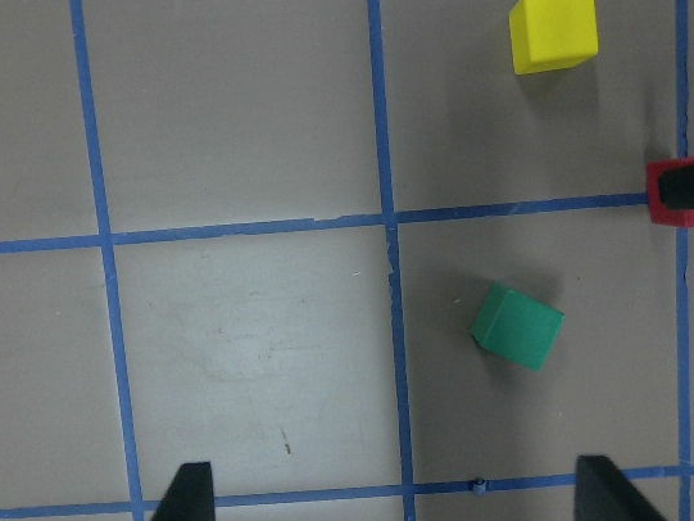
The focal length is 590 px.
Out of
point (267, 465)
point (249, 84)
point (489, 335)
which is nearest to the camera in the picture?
point (489, 335)

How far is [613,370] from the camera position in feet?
1.67

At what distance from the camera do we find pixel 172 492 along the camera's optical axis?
0.424 ft

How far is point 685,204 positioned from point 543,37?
0.15 m

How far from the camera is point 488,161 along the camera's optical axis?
489 millimetres

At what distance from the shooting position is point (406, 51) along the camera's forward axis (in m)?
0.48

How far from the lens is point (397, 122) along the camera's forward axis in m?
0.49

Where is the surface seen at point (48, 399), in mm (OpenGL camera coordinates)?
(-261, -121, -517)

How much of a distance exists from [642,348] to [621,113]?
0.20 metres

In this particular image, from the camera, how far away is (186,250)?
50.0cm

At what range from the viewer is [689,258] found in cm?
49.7

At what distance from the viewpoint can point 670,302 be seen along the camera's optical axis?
19.74 inches

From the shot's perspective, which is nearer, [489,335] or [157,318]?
[489,335]

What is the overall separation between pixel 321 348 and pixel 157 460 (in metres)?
0.18

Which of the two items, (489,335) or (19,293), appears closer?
(489,335)

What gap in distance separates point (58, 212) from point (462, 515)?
0.43 meters

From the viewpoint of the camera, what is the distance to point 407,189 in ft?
1.61

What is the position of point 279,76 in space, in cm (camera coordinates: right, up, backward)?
(-5.5, 15.0, -48.3)

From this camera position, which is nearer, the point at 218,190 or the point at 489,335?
the point at 489,335

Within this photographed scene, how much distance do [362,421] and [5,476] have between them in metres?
0.32

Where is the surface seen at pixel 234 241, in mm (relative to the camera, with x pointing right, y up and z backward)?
(-95, 16, -499)

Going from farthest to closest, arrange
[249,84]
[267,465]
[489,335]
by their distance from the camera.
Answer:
1. [267,465]
2. [249,84]
3. [489,335]

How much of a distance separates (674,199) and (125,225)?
41.9cm
